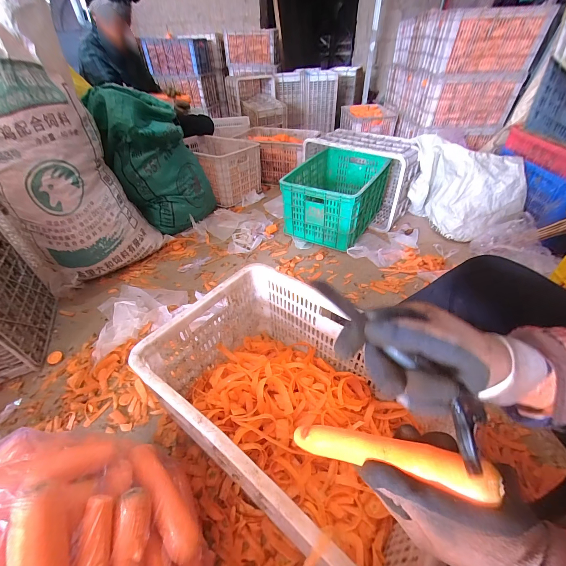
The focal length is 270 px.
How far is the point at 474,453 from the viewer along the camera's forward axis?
7.91 inches

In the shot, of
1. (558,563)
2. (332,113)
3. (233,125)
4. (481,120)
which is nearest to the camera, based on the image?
(558,563)

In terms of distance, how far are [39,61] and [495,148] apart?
1.841 metres

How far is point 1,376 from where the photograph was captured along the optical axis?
2.363 ft

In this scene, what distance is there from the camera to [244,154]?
58.40 inches

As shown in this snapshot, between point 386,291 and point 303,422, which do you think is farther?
point 386,291

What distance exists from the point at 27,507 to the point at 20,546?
0.118 feet

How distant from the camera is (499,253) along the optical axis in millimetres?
1020

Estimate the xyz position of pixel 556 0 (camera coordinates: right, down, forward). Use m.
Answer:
(1.342, -1.385, 1.314)

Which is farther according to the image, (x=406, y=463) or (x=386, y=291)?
(x=386, y=291)

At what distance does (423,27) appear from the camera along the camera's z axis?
1627mm

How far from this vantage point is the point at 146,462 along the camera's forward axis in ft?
1.505

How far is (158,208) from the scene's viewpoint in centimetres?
120.6

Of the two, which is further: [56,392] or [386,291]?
[386,291]

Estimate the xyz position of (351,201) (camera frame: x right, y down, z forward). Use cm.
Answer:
(25.6, -30.5, 99.7)

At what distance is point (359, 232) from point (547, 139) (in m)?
0.791

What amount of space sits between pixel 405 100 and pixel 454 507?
2368mm

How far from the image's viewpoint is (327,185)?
1468mm

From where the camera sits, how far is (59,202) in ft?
2.817

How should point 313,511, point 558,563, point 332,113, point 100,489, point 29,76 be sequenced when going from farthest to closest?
1. point 332,113
2. point 29,76
3. point 313,511
4. point 100,489
5. point 558,563

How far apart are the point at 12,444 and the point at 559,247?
5.339ft

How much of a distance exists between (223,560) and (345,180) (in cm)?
149.3

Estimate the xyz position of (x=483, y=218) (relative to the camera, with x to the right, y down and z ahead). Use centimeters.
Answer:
(84.5, -27.4, 112.8)
